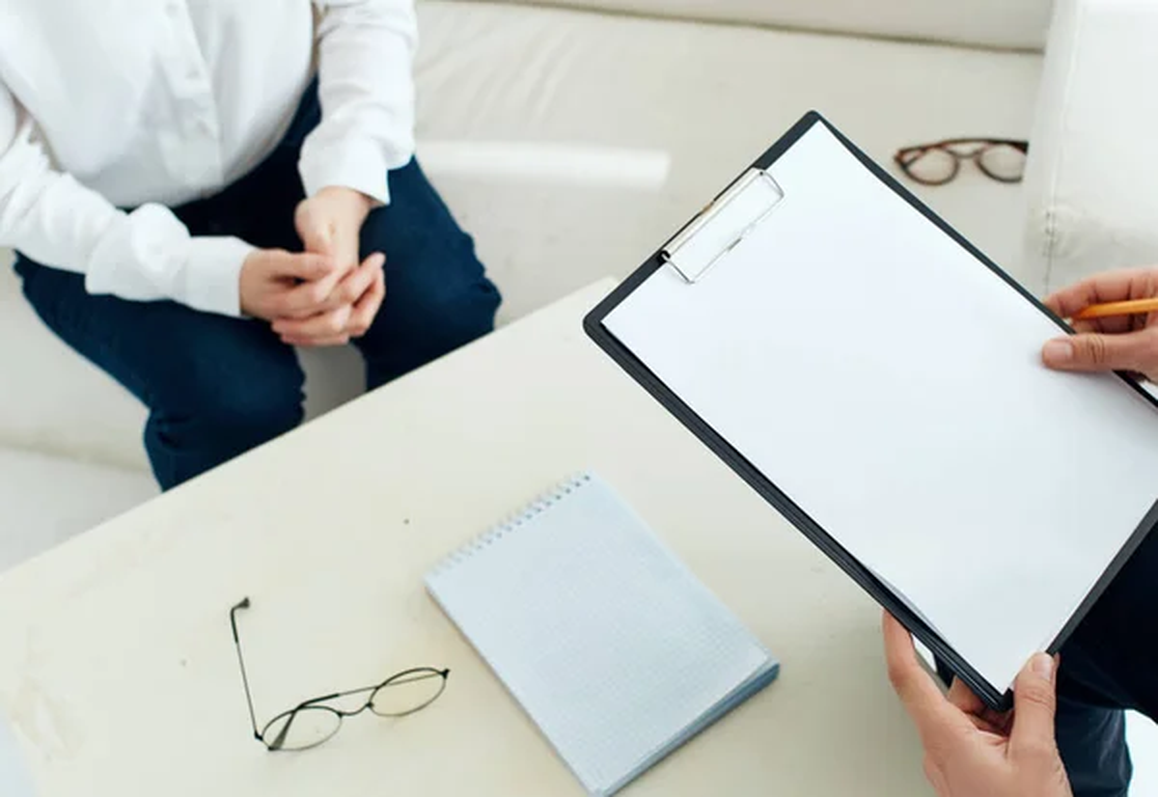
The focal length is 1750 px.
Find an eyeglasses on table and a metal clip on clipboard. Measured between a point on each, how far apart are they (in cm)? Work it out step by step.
Eyeglasses on table: at (332, 716), depth: about 132.6 cm
Metal clip on clipboard: at (722, 224), depth: about 120.2 cm
Difference across the image: about 45.9 cm
Depth difference = 132.6 - 120.2 = 12.4 cm
Total distance = sqrt(difference across the image^2 + depth difference^2) = sqrt(45.9^2 + 12.4^2) = 47.5 cm
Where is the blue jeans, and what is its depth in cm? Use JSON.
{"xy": [244, 356], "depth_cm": 161.1}
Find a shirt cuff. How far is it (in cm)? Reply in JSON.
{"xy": [348, 170], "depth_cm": 158.7}
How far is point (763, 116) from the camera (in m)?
1.846
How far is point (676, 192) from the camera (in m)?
1.788
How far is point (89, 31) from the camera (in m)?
1.474
